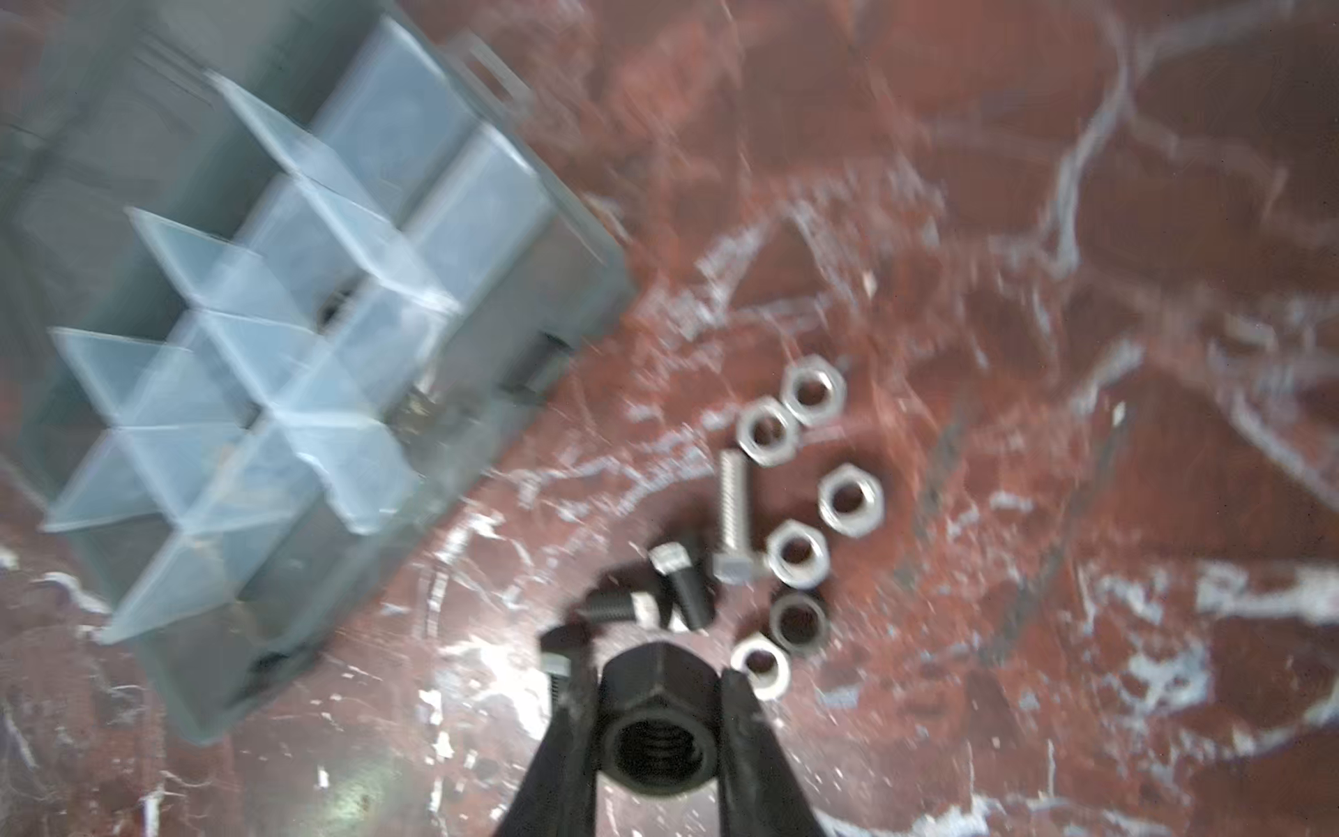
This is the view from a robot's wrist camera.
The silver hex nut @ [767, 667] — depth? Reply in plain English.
Maybe 20.6 cm.
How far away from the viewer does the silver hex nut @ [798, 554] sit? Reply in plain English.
I'd estimate 20.6 cm.
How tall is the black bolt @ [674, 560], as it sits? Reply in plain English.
It's 2.4 cm tall.
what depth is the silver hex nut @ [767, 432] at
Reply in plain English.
Estimated at 20.9 cm.
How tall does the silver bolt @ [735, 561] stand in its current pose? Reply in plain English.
It's 2.3 cm tall.
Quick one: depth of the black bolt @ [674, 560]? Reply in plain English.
19.6 cm, roughly.
